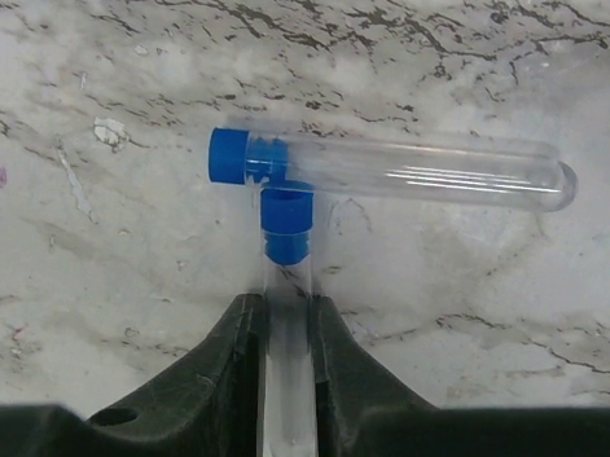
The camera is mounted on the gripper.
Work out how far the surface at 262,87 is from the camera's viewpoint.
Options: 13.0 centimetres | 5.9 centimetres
13.0 centimetres
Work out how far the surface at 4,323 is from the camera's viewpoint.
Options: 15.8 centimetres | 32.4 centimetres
15.8 centimetres
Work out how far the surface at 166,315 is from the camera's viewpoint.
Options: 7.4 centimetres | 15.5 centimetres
15.5 centimetres
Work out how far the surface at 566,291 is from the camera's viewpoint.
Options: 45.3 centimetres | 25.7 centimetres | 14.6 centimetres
14.6 centimetres
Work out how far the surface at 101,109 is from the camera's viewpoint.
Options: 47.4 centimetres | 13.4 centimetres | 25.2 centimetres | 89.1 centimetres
13.4 centimetres
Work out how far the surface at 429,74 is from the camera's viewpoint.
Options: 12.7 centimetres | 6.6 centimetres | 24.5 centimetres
12.7 centimetres
